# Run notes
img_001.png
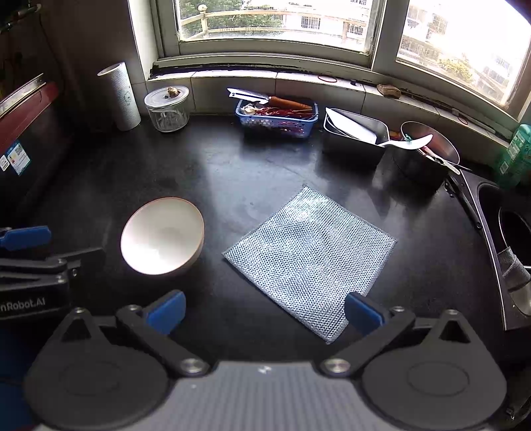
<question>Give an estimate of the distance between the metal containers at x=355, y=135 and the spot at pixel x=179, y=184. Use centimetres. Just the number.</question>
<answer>33.5</answer>
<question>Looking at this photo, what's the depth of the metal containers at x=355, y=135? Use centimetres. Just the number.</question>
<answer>41.7</answer>
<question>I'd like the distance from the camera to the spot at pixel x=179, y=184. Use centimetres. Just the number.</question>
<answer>41.4</answer>
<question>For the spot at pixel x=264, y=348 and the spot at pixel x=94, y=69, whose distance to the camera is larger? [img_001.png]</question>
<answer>spot at pixel x=94, y=69</answer>
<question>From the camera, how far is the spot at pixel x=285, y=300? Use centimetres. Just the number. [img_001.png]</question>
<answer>30.5</answer>
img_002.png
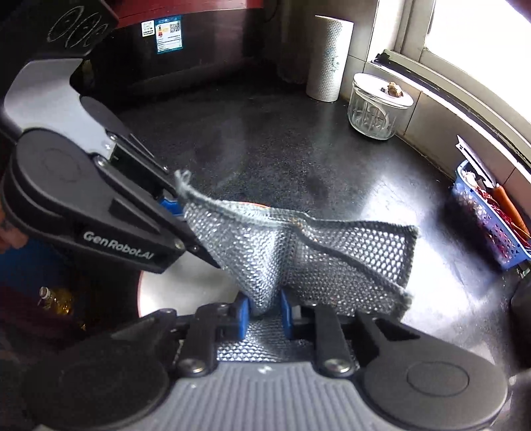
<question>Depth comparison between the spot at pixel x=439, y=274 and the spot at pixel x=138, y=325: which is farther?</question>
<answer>spot at pixel x=439, y=274</answer>
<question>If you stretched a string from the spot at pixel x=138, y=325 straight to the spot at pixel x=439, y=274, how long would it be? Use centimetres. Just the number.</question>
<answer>27.2</answer>
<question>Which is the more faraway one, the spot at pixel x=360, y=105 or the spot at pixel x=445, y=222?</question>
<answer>spot at pixel x=360, y=105</answer>
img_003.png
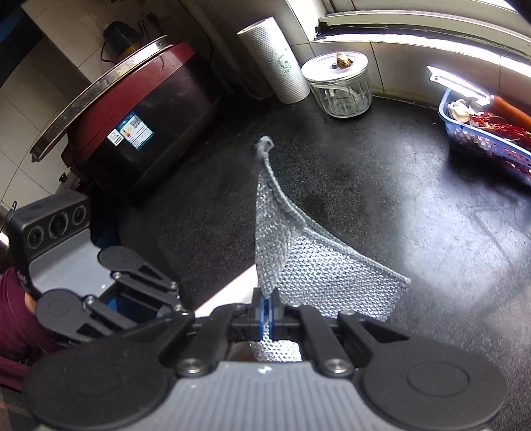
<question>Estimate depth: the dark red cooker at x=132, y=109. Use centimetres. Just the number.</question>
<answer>35.4</answer>
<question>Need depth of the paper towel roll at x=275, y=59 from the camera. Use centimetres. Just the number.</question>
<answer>35.6</answer>
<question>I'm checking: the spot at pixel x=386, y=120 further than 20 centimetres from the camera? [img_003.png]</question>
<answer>Yes</answer>
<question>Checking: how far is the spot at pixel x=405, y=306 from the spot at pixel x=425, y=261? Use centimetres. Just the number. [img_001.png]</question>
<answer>9.2</answer>
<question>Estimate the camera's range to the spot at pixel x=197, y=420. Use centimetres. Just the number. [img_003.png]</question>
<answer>3.6</answer>
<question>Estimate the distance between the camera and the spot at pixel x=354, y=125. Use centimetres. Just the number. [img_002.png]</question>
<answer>35.7</answer>
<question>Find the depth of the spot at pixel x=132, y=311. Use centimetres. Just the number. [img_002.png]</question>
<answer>17.9</answer>
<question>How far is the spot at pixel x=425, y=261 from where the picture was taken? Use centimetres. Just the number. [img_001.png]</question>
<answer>33.8</answer>
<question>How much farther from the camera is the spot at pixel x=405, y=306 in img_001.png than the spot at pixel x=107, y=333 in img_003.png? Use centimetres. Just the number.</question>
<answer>17.3</answer>
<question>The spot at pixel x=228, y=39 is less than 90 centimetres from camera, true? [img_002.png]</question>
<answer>Yes</answer>
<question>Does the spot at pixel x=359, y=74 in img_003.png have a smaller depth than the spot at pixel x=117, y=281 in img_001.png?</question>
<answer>Yes</answer>
